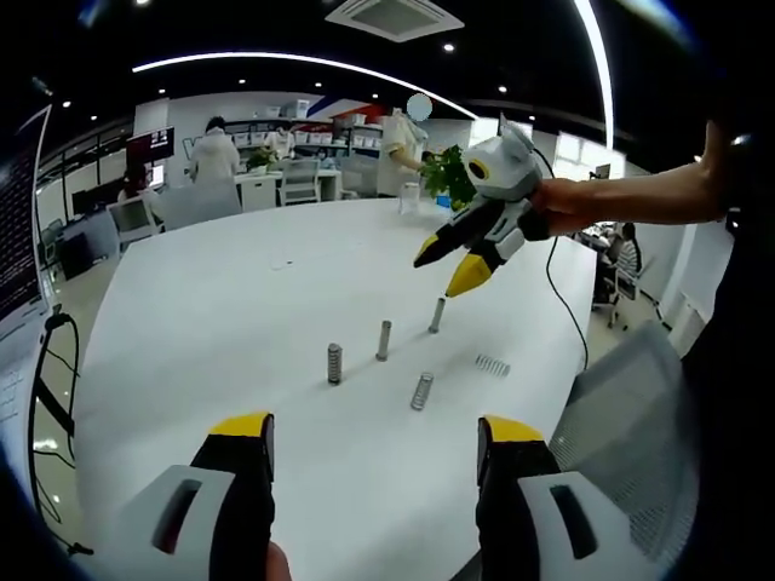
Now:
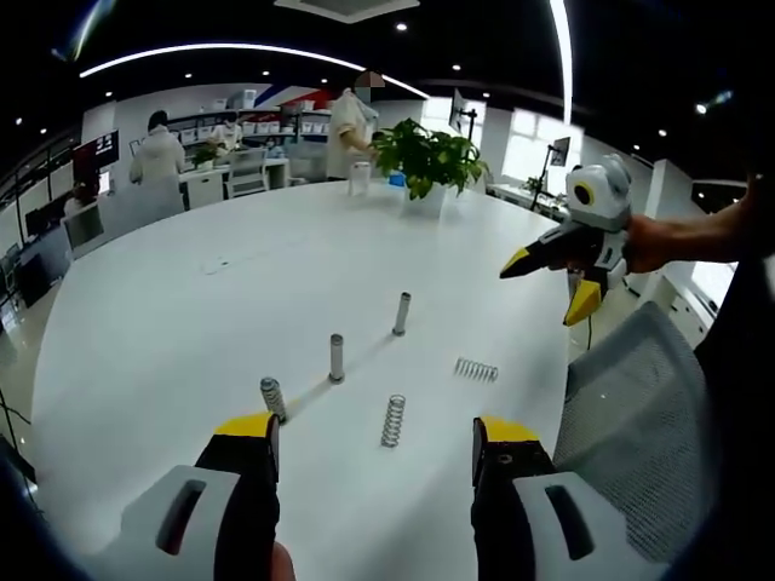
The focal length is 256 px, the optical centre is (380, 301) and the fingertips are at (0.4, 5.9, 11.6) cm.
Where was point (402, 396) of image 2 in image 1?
[431, 374]
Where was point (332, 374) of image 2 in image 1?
[378, 353]
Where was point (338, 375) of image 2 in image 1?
[383, 355]
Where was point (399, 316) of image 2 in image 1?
[434, 317]
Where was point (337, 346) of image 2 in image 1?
[386, 330]
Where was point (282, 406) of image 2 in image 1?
[340, 370]
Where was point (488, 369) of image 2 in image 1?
[502, 366]
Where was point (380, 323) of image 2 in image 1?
[419, 320]
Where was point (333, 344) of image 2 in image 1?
[383, 328]
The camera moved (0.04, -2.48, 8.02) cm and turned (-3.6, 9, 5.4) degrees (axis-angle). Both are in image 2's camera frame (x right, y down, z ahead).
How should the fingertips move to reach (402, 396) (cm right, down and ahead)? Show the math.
Match in image 1: (431, 374)
Lens distortion: small
Corrected for the turn = (431, 374) rotated by (3.6, -9, -5.4) degrees = (395, 353)
Disparity in y = 353 − 396 = -43 px
Pixels from centre = 353 − 301 = 52 px
Depth = (focal length × move down − pixels from centre × move ahead) ÷ disparity = (256 × (-2.48) − 52 × 8.02) ÷ (-43) = (-634.88 − 417.04) ÷ (-43) = -1051.92 ÷ (-43) = 24.5 cm
Right of the camera ≈ 2.2 cm
Down from the camera ≈ 9.5 cm
Offset = (right, down, depth) − fingertips = (2.2, 9.5, 24.5) − (0.4, 5.9, 11.6) = (1.8, 3.6, 12.9) cm
Between the fingers? no
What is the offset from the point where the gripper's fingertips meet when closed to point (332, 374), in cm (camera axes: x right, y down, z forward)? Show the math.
Match in image 1: (378, 353)
Lens distortion: too large to triangulate
Estimated depth ≈ 24.9 cm
Right of the camera ≈ -4.9 cm
Down from the camera ≈ 7.4 cm
Offset = (right, down, depth) − fingertips = (-4.9, 7.4, 24.9) − (0.4, 5.9, 11.6) = (-5.3, 1.5, 13.3) cm
Between the fingers? no
